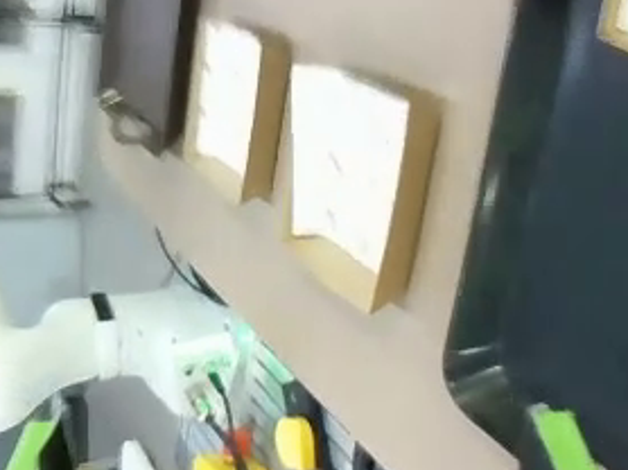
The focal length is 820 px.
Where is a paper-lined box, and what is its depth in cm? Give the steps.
Location: (240, 64)
Edge pixels: (225, 196), (246, 28)
Span in the image = √((246 − 225)² + (196 − 28)²) = 169 px
True span ≈ 15.2 cm
Distance from the camera = focal length × true span / span in the image = 820 × 15.2 / 169 = 73.8 cm
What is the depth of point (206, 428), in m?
1.077
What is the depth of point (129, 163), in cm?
103.7
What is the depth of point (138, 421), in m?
3.229
